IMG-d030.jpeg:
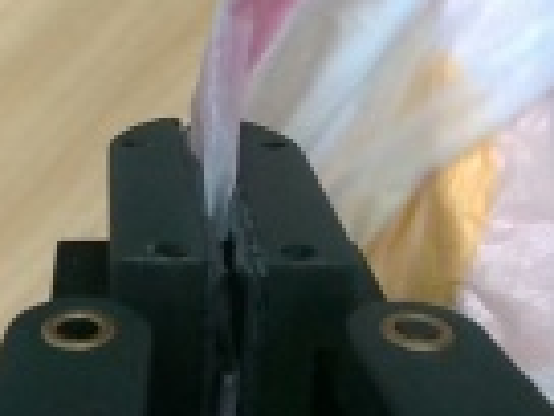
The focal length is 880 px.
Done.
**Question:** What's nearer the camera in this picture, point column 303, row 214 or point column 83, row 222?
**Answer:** point column 303, row 214

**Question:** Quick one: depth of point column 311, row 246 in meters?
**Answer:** 0.091

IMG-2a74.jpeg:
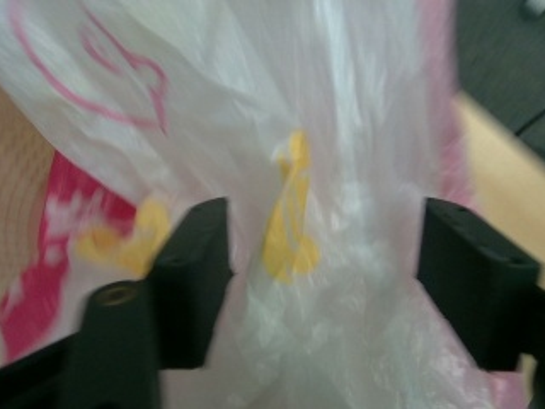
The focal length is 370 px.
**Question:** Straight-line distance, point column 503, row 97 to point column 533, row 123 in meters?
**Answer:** 0.122

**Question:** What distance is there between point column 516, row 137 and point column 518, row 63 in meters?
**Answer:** 0.263

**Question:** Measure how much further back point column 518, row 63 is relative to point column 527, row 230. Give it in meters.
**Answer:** 0.765

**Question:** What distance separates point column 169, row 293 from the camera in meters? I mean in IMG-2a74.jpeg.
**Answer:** 0.072

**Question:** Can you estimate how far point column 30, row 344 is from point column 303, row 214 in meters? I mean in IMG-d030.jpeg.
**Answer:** 0.035

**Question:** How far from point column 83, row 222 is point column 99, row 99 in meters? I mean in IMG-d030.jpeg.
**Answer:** 0.057

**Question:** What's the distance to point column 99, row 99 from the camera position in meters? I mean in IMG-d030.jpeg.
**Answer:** 0.380

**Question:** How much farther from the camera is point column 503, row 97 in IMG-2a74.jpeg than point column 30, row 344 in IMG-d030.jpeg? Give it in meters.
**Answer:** 1.043

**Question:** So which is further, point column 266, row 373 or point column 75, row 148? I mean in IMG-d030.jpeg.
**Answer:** point column 75, row 148

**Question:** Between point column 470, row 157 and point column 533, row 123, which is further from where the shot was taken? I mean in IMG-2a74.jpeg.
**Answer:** point column 533, row 123

